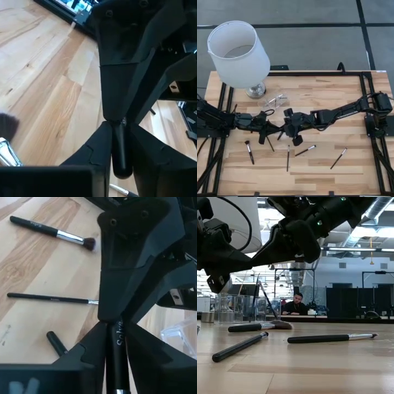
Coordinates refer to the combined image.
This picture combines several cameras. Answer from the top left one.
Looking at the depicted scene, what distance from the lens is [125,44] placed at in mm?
113

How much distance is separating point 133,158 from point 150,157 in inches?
0.98

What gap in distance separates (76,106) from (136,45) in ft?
0.674

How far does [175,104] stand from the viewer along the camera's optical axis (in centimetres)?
57.4

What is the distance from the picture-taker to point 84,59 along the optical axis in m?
0.443

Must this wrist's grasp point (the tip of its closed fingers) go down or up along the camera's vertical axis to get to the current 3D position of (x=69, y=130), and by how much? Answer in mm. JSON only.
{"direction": "down", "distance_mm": 25}

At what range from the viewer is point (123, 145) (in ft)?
0.302

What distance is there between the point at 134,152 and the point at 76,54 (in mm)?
386

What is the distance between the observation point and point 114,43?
0.383 feet

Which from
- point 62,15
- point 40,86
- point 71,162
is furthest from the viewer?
point 62,15

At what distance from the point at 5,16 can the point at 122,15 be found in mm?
369

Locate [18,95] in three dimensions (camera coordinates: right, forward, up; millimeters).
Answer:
(-112, 250, 5)

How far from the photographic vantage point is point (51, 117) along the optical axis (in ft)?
0.832

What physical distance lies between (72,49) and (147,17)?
0.365 meters

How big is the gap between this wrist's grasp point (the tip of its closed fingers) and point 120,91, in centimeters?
2.5

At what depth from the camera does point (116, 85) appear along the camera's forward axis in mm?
107

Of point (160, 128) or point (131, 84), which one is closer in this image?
point (131, 84)

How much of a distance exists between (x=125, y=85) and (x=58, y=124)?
169 mm

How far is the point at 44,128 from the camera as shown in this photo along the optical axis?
0.233 m

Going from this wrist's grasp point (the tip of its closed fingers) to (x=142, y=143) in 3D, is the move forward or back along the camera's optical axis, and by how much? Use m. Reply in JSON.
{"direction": "back", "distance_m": 0.032}

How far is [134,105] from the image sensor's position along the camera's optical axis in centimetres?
11.8

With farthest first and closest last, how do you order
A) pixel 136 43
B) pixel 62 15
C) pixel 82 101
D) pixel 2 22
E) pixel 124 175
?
pixel 62 15 > pixel 2 22 > pixel 82 101 > pixel 136 43 > pixel 124 175

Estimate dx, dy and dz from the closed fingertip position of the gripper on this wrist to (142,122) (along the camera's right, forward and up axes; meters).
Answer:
(0.079, 0.266, -0.032)

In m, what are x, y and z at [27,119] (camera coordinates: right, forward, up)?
(-0.091, 0.230, -0.026)

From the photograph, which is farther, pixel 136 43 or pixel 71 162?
pixel 136 43

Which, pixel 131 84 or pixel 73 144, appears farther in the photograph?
pixel 73 144

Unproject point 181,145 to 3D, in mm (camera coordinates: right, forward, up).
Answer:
(192, 398, -109)
